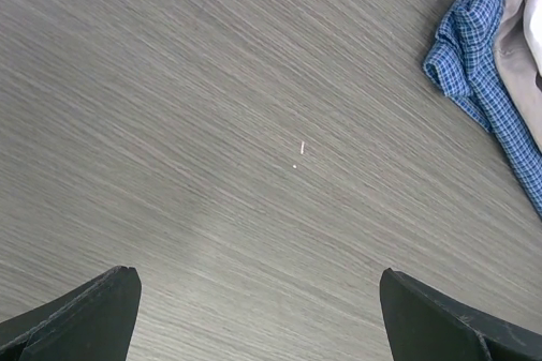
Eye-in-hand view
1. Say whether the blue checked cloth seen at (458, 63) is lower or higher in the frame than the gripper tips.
higher
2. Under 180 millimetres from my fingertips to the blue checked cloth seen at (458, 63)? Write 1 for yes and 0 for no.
0
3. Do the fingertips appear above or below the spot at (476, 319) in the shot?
above
